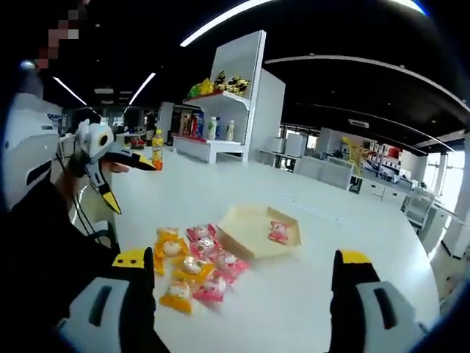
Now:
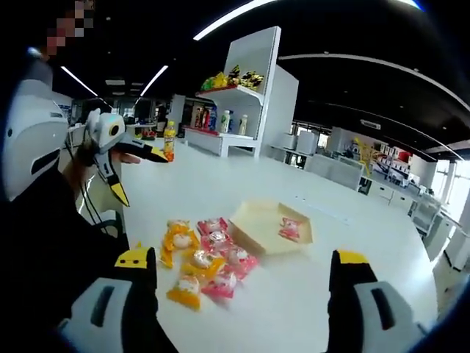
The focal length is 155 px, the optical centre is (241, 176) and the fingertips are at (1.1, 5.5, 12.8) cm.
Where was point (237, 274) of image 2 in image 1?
[226, 279]
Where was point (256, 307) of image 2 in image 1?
[247, 310]
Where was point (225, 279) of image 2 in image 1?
[214, 283]
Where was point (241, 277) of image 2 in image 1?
[230, 281]
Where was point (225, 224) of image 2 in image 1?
[214, 230]
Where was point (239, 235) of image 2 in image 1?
[228, 241]
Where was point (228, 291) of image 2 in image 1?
[218, 295]
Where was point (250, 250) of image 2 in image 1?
[238, 255]
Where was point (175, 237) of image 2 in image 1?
[164, 245]
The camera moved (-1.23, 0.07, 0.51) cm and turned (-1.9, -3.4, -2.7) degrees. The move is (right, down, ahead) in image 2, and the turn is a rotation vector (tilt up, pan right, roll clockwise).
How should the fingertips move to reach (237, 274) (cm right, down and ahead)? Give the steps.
In image 1: (226, 279)
Lens distortion: too large to triangulate
Estimated depth ~ 21.2 cm
Right of the camera ~ -0.7 cm
Down from the camera ~ 15.7 cm
Offset = (right, down, depth) - fingertips = (-0.7, 15.7, 21.2) - (1.1, 5.5, 12.8) = (-1.8, 10.2, 8.4) cm
If I closed now, would that point be between the fingertips? no
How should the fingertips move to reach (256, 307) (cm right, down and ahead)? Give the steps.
In image 1: (247, 310)
Lens distortion: too large to triangulate
Estimated depth ~ 16.9 cm
Right of the camera ~ 2.2 cm
Down from the camera ~ 19.5 cm
Offset = (right, down, depth) - fingertips = (2.2, 19.5, 16.9) - (1.1, 5.5, 12.8) = (1.1, 14.0, 4.1) cm
If I closed now, would that point be between the fingertips? no
